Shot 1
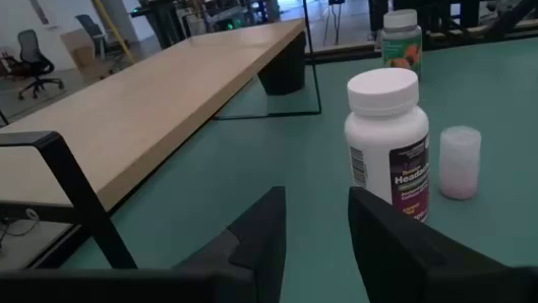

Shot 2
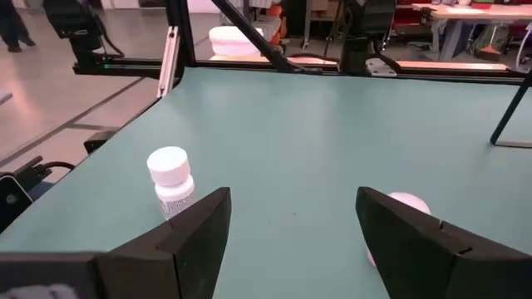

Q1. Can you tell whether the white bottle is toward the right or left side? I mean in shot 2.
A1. Left.

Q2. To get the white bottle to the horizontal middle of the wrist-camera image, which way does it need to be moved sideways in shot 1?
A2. Left.

